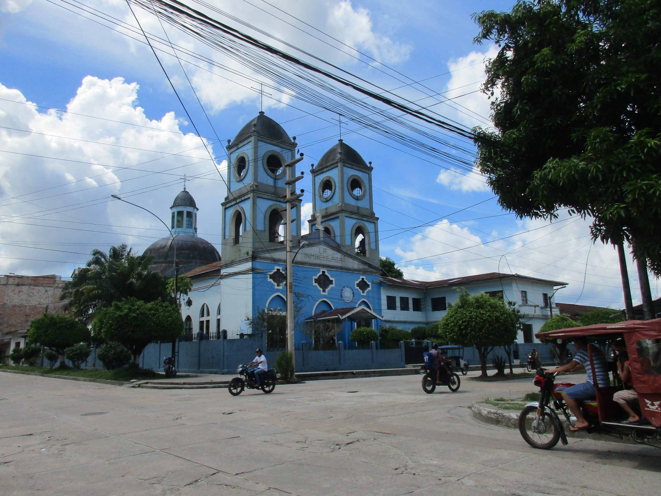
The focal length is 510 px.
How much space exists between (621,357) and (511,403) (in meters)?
4.26

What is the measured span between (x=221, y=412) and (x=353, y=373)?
1602cm

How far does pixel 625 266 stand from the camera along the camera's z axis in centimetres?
1274

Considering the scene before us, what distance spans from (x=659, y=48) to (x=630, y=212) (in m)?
3.07

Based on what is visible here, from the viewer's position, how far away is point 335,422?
9250 mm

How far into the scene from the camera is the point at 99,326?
22891mm

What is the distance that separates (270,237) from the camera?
35406 mm

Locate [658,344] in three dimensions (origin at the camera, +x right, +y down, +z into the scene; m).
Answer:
(3.55, 1.05, 5.49)

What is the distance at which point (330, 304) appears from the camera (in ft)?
117

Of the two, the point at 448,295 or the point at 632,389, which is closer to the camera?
the point at 632,389

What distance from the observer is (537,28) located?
10031 millimetres

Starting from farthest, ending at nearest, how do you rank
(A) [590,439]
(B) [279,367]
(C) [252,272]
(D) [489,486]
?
(C) [252,272], (B) [279,367], (A) [590,439], (D) [489,486]

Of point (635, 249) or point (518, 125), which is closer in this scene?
point (635, 249)

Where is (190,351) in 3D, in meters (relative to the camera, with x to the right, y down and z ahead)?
(-7.90, 5.84, 28.55)

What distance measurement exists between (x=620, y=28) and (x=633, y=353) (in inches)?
250

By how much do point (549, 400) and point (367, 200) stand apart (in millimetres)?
35243

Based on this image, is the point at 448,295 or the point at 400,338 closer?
the point at 400,338

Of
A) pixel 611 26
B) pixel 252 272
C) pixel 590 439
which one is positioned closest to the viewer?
pixel 590 439

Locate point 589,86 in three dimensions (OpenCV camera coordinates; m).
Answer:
(4.62, -2.88, 9.04)

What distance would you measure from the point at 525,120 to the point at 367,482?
25.1 feet

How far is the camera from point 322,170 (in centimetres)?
4144

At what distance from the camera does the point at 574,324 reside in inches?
1200

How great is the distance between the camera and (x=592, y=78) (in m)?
8.97
